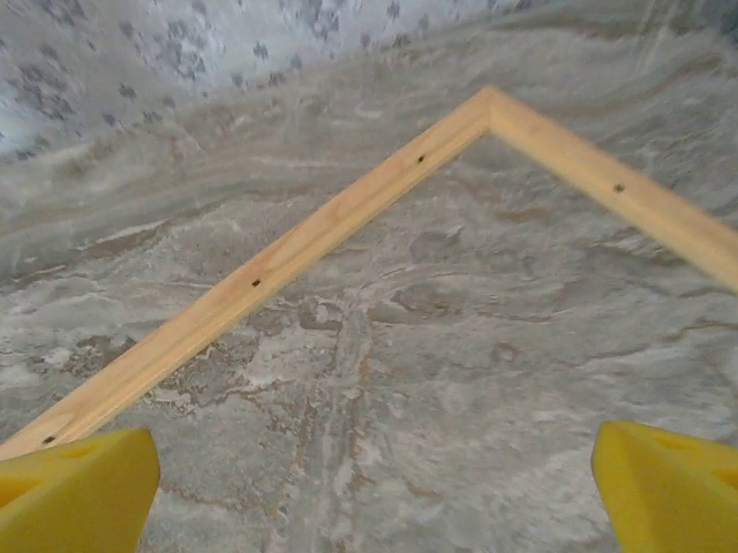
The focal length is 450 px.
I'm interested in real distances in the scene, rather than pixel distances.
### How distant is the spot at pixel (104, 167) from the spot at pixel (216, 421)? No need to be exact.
9 inches

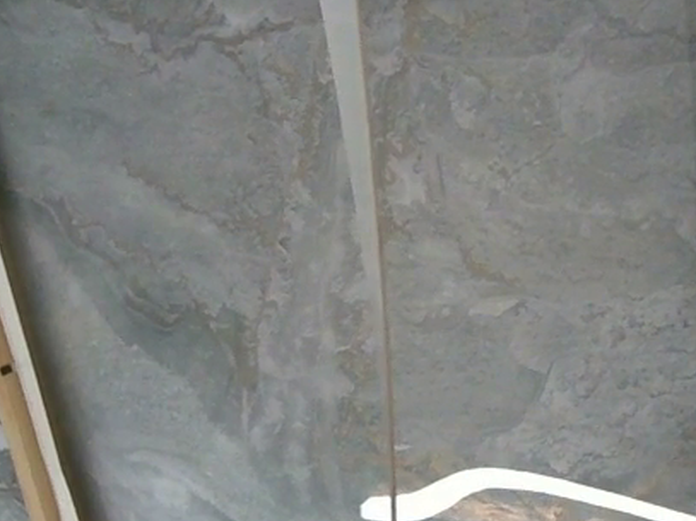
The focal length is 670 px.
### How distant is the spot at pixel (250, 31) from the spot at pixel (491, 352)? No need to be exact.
5 inches

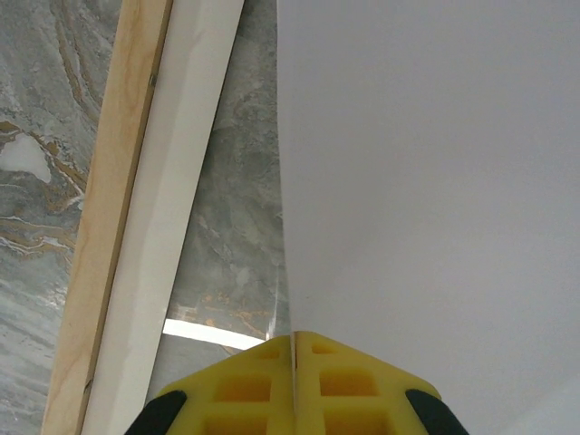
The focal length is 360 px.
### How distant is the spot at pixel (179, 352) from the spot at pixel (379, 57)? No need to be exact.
6 inches

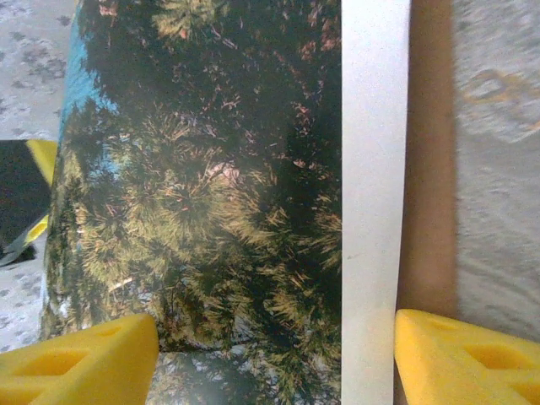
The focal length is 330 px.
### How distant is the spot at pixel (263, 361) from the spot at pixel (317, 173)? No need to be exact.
2 inches

